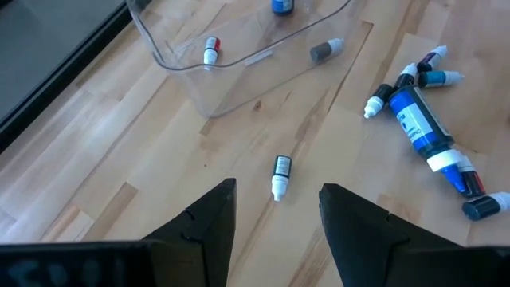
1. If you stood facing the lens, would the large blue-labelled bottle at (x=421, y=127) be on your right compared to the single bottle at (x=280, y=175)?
no
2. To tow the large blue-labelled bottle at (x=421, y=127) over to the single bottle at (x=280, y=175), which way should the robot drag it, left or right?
left
